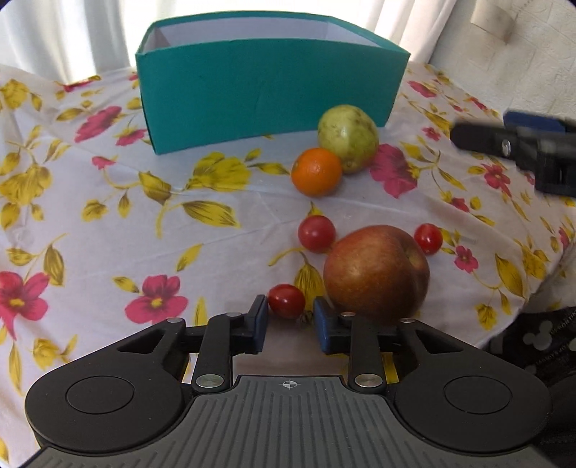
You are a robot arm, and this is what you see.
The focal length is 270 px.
Say which is more distant from the camera: point (262, 114) or point (496, 188). Answer in a sentence.
Answer:
That would be point (496, 188).
How far is point (391, 312) located from point (234, 392) in centimeters? Tell me briefly.
Answer:
Estimated: 10.3cm.
Camera distance of point (391, 312) in centimeters? Tell me briefly.
Answer:
13.4cm or so.
Guess how far point (485, 284) is from the lens. Report lengths in centimeters. Tell me briefly.
Answer:
Close to 19.7cm.
Could you estimate how far point (343, 187) is from the camera in centimeters? Tell me briefly.
Answer:
Looks like 23.8cm.
Say which is nearer to the lens: point (206, 14) or point (234, 392). Tell me briefly.
Answer:
point (234, 392)
Report the point-to-point distance between point (262, 114) and point (343, 187). Report lengths in centimeters. Tell me briefly.
Answer:
Around 10.8cm.
